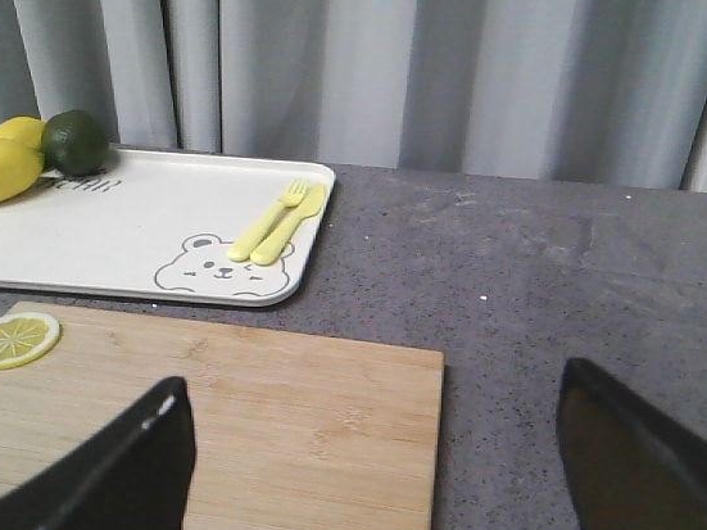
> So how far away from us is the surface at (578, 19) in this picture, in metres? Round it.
0.64 m
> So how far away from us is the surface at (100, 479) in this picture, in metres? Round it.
0.08 m
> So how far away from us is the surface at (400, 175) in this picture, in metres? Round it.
0.74 m
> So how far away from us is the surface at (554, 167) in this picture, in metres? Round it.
0.74 m
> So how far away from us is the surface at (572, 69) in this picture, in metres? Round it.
0.67 m
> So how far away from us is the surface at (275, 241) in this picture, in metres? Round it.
0.59 m
